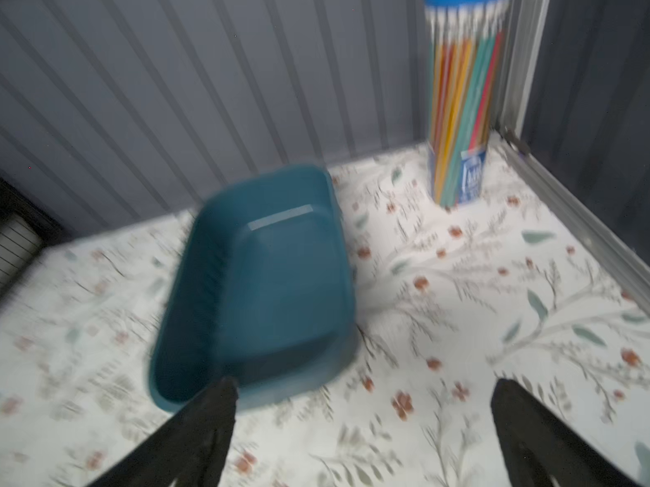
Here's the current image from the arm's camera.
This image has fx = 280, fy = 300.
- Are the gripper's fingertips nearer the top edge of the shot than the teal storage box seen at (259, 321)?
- No.
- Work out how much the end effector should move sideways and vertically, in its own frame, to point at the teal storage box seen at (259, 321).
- Left: 11.5 cm / down: 11.9 cm.
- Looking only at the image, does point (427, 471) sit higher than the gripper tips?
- No.
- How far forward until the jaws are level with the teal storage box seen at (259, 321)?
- Around 16.1 cm.
